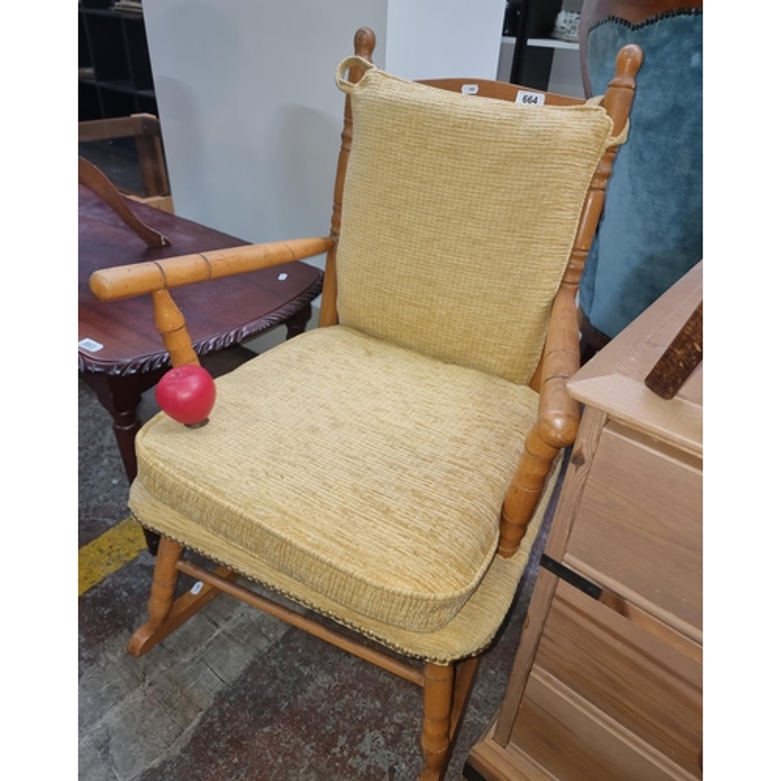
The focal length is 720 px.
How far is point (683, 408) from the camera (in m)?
0.683
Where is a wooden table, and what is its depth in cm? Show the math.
Position in the image: (203, 306)
Edge pixels: (78, 335), (316, 269)
Size in pixels = sqrt((316 - 78)^2 + (335 - 269)^2) = 247 px
Real size: about 43.2 cm
Distance = focal length * real size / size in pixels = 720 * 43.2 / 247 = 125.9 cm
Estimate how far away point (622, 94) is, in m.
0.976
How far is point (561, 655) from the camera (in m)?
0.872
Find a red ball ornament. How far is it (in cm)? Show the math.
Position in the image: (186, 394)
Edge pixels: (172, 369), (205, 424)
Size in pixels = sqrt((205 - 172)^2 + (424 - 369)^2) = 64 px
Real size: about 7.9 cm
Distance = focal length * real size / size in pixels = 720 * 7.9 / 64 = 88.9 cm
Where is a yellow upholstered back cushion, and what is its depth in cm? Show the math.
Position in the image: (461, 221)
Edge pixels: (445, 358), (474, 99)
Size in pixels = sqrt((474 - 445)^2 + (358 - 99)^2) = 261 px
Real size: about 39.0 cm
Distance = focal length * real size / size in pixels = 720 * 39.0 / 261 = 107.6 cm
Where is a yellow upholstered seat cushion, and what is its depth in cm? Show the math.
Position in the image: (345, 474)
Edge pixels: (139, 467), (508, 480)
Size in pixels = sqrt((508 - 139)^2 + (480 - 467)^2) = 369 px
Real size: about 46.6 cm
Distance = focal length * real size / size in pixels = 720 * 46.6 / 369 = 90.9 cm
